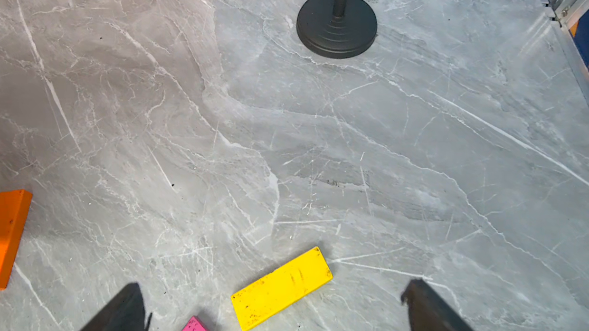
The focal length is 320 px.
- Which sits further from the lens, the round black stand seen at (338, 38) or the yellow block seen at (281, 287)? Reply in plain English.
- Looks like the round black stand.
- So how long's the yellow block seen at (281, 287), in cm? Roughly is fine. Reply in plain English.
- That's around 9 cm.
